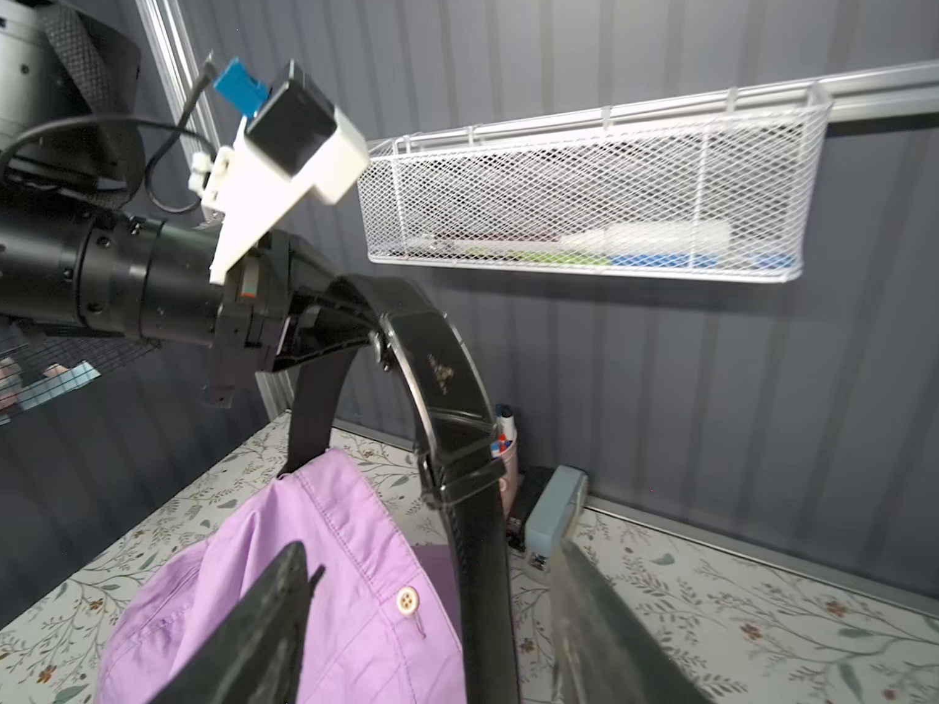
Would you say the button at pixel x=407, y=600 is less than 10 centimetres from the gripper's fingertips? No
